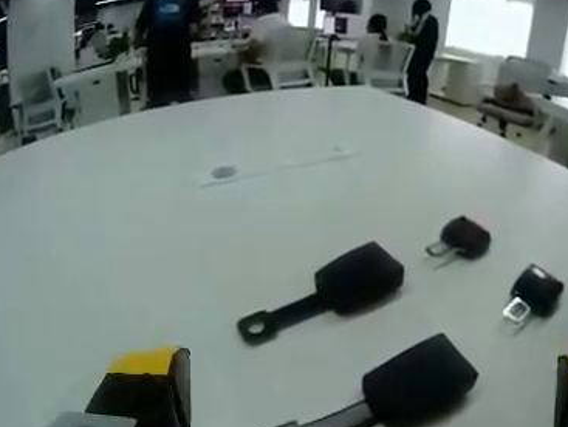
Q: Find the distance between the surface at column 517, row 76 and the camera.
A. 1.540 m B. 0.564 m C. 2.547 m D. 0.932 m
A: C
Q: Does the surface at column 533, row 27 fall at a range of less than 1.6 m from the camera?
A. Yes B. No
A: B
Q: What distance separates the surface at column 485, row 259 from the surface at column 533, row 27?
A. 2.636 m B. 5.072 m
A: B
